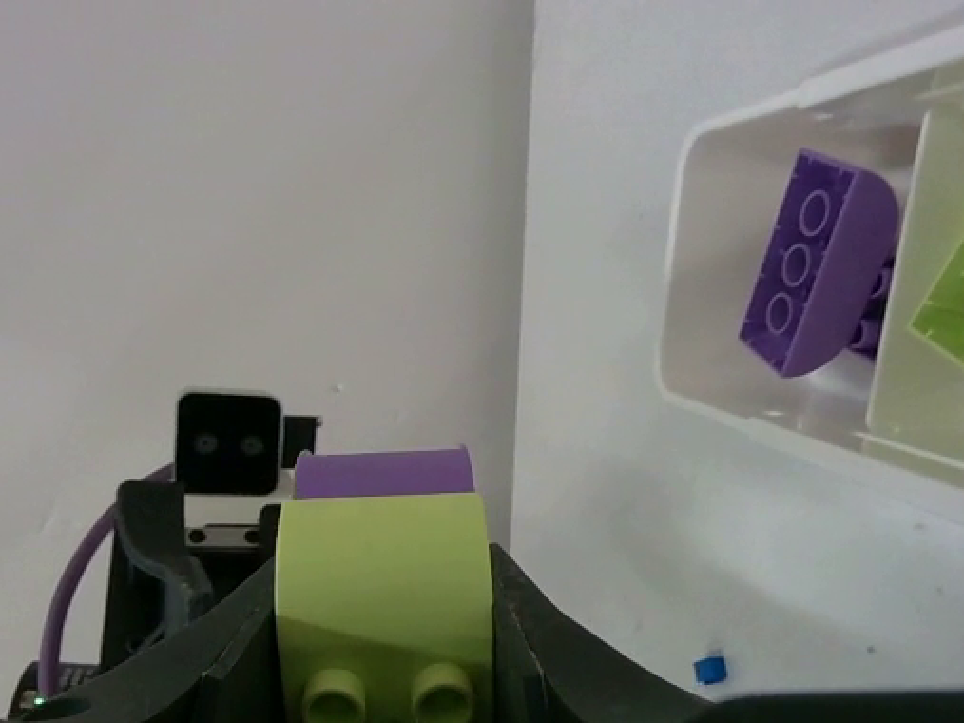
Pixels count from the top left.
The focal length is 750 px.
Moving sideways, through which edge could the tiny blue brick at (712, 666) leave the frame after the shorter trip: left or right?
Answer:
Right.
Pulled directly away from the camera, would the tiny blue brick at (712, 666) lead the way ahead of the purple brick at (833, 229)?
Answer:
Yes.
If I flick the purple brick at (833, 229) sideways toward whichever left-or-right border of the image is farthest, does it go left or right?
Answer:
Left.
